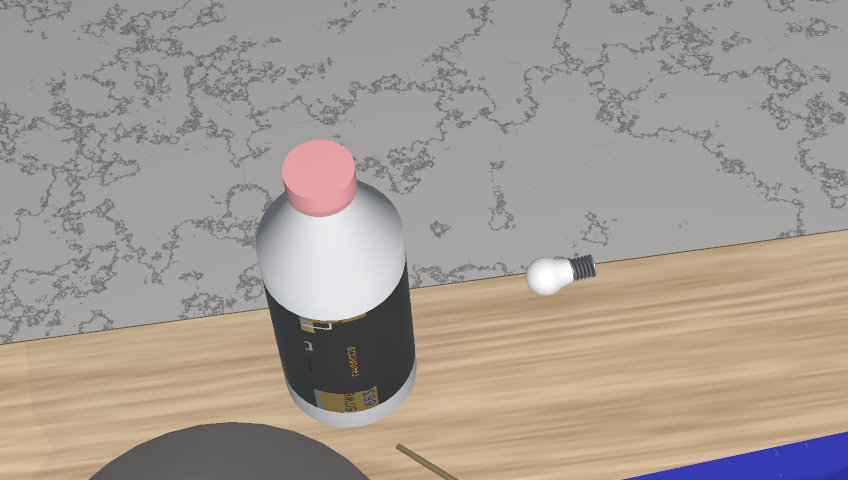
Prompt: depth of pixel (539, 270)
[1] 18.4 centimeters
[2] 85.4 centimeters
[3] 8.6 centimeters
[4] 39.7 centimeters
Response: 2

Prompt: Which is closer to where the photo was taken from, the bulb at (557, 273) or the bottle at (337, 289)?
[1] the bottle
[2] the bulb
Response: 1

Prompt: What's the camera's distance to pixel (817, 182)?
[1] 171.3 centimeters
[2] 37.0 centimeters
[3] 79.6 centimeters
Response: 1

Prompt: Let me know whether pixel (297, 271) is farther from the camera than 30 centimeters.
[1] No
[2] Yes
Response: 2

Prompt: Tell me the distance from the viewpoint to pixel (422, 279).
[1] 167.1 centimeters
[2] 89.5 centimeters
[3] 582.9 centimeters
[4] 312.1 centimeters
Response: 1

